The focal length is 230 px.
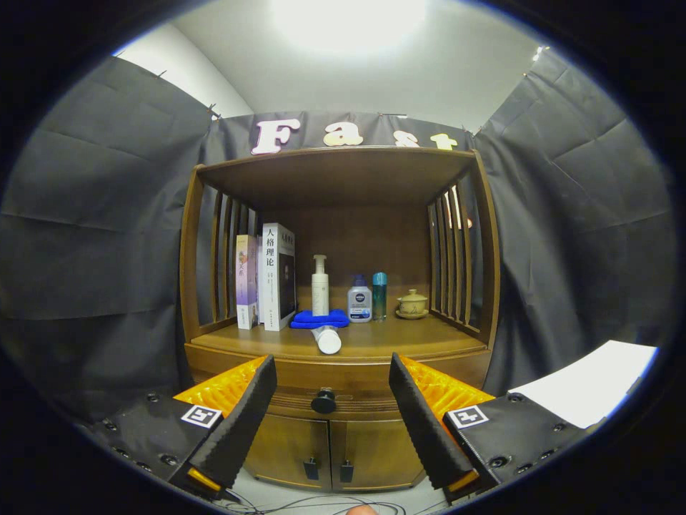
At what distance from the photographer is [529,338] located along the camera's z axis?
0.758 meters

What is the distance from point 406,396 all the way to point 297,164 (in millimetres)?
458

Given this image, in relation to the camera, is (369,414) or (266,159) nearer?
(369,414)

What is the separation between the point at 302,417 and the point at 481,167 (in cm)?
59.8

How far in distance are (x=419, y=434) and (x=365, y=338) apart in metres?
0.368

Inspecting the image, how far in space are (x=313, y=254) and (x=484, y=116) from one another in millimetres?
2370

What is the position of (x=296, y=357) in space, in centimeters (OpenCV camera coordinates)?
(-7.3, 18.0, 33.2)

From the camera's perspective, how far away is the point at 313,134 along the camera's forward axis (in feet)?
4.494

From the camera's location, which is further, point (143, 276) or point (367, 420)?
point (143, 276)

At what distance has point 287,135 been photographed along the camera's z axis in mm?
1315

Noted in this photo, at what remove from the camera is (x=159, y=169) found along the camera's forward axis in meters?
0.789

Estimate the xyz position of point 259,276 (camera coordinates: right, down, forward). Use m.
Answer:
(-0.199, 0.050, 0.530)

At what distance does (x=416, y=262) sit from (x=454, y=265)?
195 mm

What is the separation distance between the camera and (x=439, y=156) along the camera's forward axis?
38.1cm

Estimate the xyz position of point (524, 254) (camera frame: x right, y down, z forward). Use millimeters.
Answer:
(895, -26, 905)

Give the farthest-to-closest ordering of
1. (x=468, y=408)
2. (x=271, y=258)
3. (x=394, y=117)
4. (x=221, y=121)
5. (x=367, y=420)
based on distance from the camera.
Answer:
(x=394, y=117) > (x=221, y=121) > (x=271, y=258) > (x=367, y=420) > (x=468, y=408)

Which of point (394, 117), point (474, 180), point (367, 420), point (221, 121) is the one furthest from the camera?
point (394, 117)

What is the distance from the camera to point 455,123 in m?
1.690

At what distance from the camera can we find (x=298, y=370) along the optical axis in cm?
31.5

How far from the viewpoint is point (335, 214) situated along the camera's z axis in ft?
2.368

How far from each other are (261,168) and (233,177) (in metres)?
0.074

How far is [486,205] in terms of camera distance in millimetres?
344
